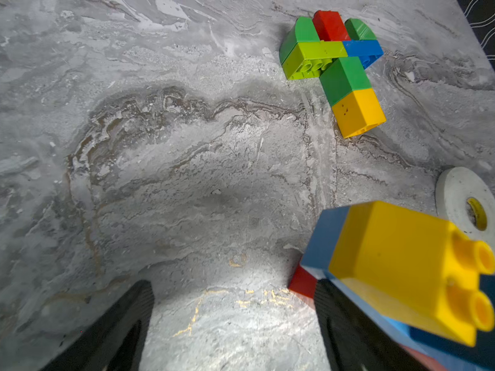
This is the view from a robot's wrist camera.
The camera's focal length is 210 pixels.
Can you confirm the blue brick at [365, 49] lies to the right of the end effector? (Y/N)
Y
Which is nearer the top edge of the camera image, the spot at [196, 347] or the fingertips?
the fingertips
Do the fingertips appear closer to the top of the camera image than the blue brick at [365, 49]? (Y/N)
N
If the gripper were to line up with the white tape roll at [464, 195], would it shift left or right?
right
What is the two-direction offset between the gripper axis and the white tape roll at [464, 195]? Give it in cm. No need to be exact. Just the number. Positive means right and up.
(30, -6)
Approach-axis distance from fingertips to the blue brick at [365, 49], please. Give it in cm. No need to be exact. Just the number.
22
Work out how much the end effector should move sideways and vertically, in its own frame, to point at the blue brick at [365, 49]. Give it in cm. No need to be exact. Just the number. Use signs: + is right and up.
(15, 10)
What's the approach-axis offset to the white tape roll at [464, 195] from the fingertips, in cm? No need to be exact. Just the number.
17
